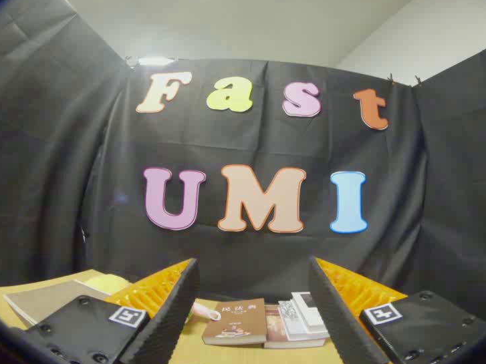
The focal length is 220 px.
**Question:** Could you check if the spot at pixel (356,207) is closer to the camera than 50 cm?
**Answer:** no

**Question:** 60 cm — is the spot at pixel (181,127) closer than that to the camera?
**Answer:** no

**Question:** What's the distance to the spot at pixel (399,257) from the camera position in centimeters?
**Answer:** roughly 77.2 cm

